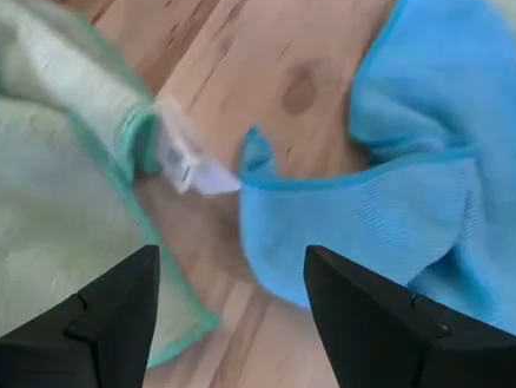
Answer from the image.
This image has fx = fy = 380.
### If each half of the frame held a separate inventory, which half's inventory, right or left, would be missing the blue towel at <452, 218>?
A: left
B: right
A

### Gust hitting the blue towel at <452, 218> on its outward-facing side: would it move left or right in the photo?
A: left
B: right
A

